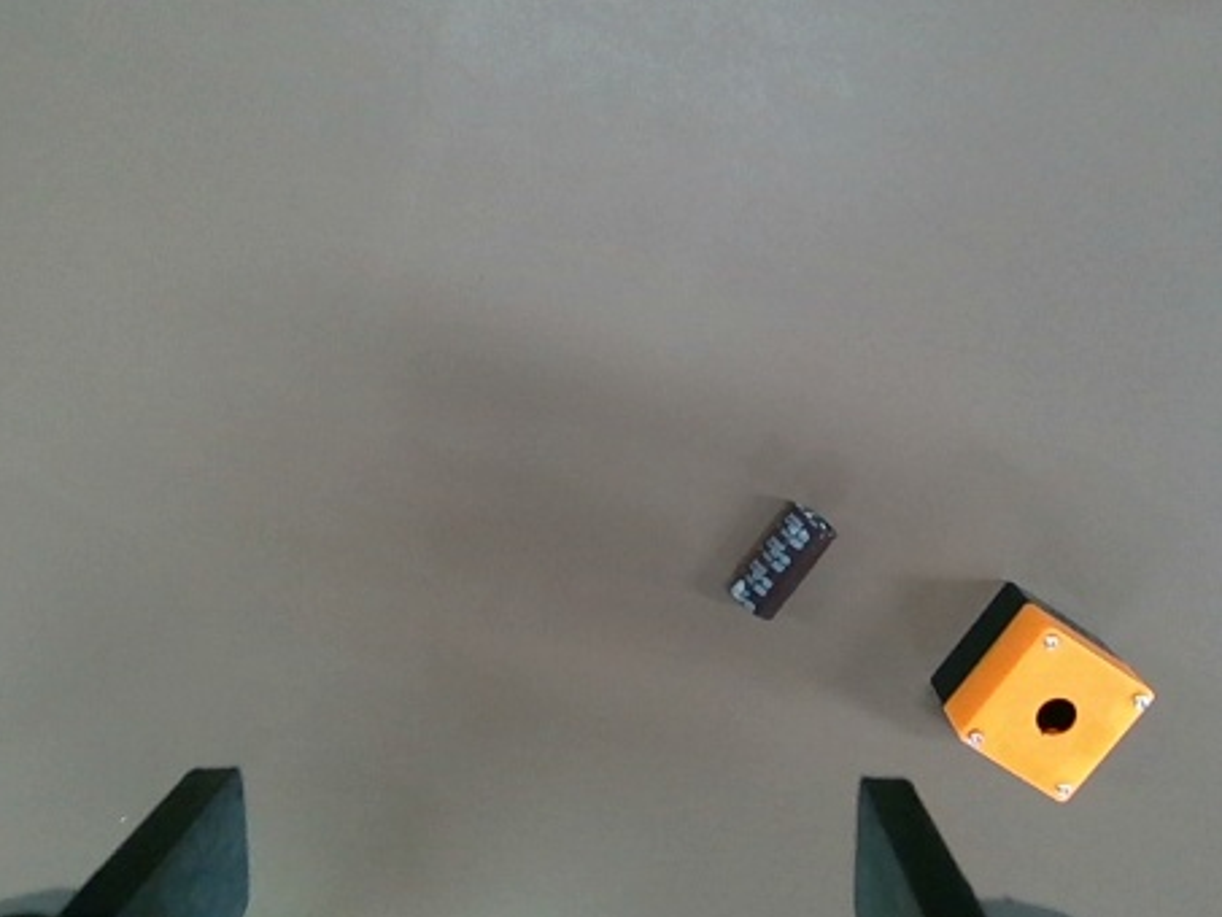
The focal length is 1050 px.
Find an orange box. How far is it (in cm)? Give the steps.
Pixel: (1034, 694)
Edge pixels: (988, 756), (1086, 634)
Apparent size = sqrt((1086 - 988)**2 + (756 - 634)**2) = 156 px
Physical size ~ 8.2 cm
Depth = focal length * physical size / apparent size = 1050 * 8.2 / 156 = 55.2 cm
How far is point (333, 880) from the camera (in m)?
0.645
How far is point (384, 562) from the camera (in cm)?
59.5
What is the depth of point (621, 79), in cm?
53.0
